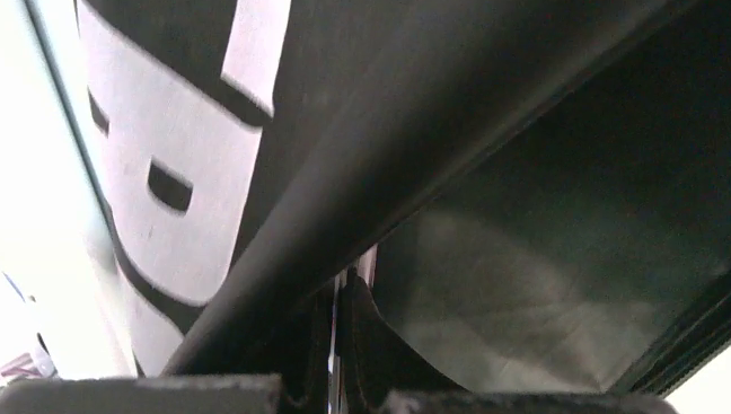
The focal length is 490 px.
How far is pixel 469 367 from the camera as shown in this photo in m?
0.172

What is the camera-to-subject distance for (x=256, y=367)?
79 millimetres

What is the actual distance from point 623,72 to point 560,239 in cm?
4.8

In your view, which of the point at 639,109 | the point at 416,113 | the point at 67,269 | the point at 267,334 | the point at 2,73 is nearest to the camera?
the point at 416,113

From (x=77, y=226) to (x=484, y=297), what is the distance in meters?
0.295

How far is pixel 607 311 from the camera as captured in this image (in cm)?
14.6

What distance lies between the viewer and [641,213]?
0.130 m

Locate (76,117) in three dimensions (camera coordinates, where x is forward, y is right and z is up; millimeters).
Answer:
(311, -190, 59)

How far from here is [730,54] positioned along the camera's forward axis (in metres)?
0.106

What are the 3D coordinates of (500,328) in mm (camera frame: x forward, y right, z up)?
(164, 45, -41)

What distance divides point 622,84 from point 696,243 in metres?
0.046

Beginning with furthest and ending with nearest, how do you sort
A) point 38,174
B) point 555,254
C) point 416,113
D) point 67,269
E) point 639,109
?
point 67,269 > point 38,174 > point 555,254 > point 639,109 > point 416,113

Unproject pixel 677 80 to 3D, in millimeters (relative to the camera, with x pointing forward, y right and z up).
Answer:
(113, 70, 28)

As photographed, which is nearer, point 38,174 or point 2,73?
point 2,73

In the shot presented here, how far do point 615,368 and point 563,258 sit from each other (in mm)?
39

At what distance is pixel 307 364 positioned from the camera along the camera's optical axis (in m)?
0.080

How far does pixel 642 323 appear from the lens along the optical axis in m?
0.141

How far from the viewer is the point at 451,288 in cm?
16.3

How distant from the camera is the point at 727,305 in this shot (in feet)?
0.411

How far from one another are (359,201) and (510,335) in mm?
114

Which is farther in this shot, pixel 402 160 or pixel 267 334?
pixel 267 334

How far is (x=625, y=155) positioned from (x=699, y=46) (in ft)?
0.091
